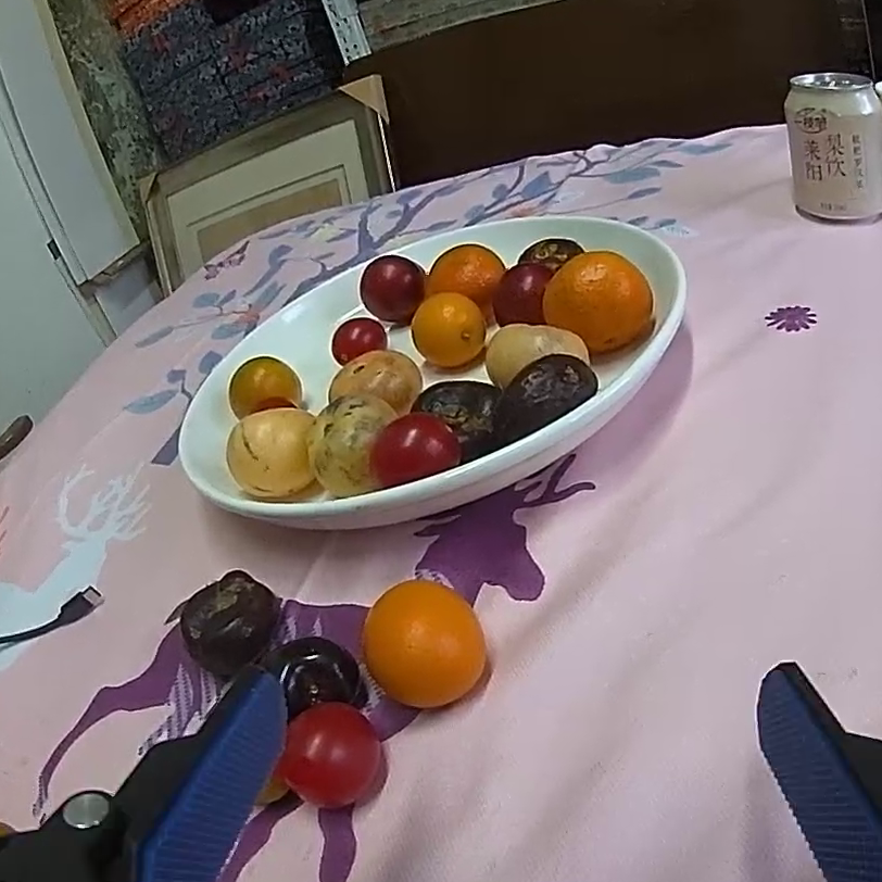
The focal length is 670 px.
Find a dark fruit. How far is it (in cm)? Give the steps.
Position in the image: (552, 386)
Opposite edges: (494, 421), (587, 364)
Span in pixels = √((587 − 494)² + (421 − 364)²) = 109 px
Physical span ≈ 3.7 cm
Distance from the camera = focal length × physical span ÷ span in pixels = 670 × 3.7 ÷ 109 = 22.7 cm
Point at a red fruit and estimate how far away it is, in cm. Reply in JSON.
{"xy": [329, 758], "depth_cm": 16.6}
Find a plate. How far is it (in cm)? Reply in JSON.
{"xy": [299, 337], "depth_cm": 38.2}
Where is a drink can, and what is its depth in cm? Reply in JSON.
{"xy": [835, 130], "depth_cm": 32.2}
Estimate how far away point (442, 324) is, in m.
0.306
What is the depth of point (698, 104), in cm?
95.7
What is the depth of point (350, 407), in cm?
24.4
